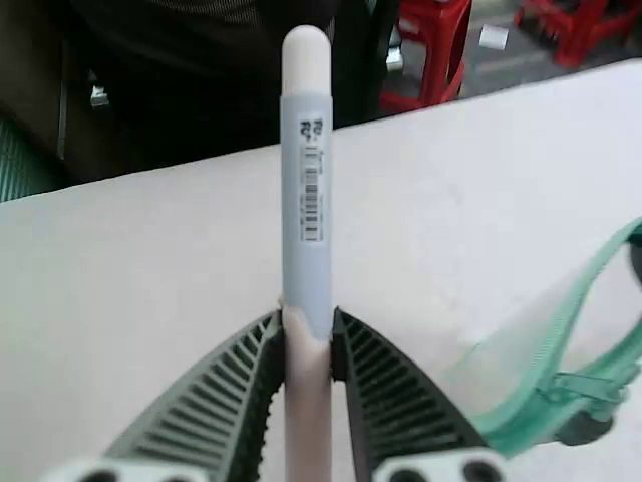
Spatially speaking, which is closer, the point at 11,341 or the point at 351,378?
the point at 351,378

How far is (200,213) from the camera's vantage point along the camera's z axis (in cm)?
46.9

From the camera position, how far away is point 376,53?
0.745 metres

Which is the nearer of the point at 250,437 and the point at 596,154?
the point at 250,437

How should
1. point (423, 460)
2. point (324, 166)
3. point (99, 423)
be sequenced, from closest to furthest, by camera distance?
point (423, 460) → point (324, 166) → point (99, 423)

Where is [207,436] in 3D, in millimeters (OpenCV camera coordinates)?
(-22, 37, 86)

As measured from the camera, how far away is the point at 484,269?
1.404 feet

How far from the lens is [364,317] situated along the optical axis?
1.326 ft

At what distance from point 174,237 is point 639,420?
43.7cm

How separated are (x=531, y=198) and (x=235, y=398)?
446 mm

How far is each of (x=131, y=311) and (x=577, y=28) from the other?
1879 mm

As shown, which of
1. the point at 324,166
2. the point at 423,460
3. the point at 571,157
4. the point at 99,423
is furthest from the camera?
the point at 571,157

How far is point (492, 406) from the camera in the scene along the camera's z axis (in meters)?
0.362

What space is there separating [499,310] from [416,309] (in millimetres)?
73

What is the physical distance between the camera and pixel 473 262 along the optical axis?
0.432 meters

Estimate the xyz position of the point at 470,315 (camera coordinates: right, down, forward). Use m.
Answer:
(0.132, 0.066, 0.403)

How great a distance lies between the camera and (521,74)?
5.732 ft

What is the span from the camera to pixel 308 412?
0.128 metres

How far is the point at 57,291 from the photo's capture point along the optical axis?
1.399 ft

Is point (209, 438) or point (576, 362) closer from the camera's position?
point (209, 438)

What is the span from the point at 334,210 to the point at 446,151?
0.485ft

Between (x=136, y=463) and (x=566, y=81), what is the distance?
2.066 ft

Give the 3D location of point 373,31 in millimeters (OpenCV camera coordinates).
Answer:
(81, -327, 712)
